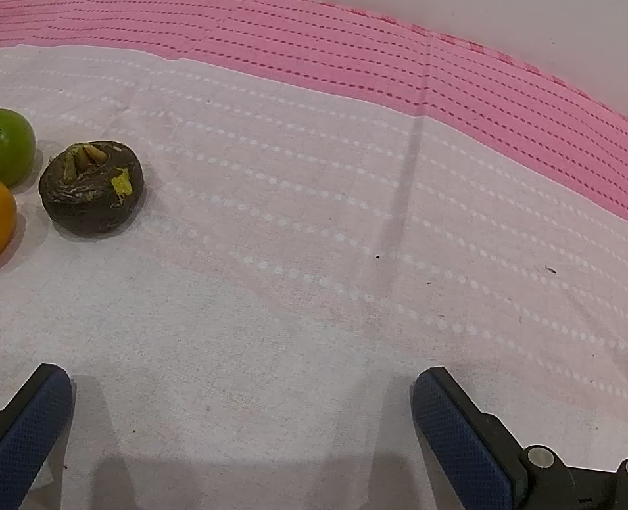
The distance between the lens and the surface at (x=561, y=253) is 0.167m.
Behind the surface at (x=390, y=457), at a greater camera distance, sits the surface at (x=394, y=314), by 0.028m.
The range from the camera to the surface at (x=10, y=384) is 0.095m.
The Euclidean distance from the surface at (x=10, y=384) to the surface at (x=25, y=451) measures 0.042m.
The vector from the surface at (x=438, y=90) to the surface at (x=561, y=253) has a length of 0.125m.
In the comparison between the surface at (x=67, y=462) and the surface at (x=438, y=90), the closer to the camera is the surface at (x=67, y=462).
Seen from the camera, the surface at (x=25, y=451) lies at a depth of 0.066m.
